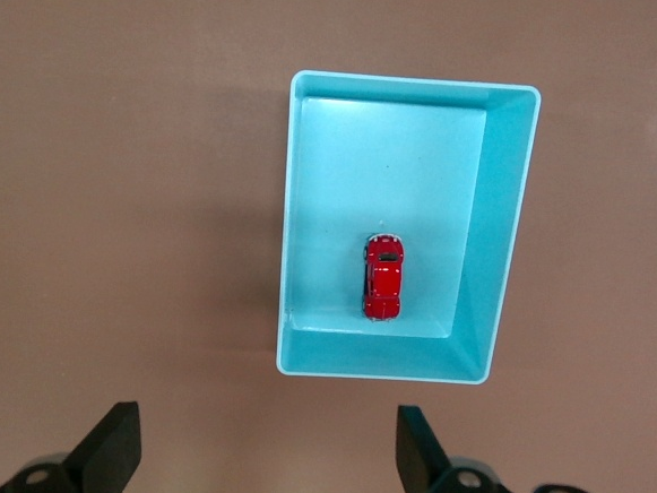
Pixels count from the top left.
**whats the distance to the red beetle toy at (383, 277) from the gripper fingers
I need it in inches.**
15.0

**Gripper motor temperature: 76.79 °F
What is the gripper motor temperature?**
The gripper motor temperature is 76.79 °F.

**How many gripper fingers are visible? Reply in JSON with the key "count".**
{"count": 2}

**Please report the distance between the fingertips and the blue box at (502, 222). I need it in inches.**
15.7

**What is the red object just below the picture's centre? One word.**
Car

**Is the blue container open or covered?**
Open at the top

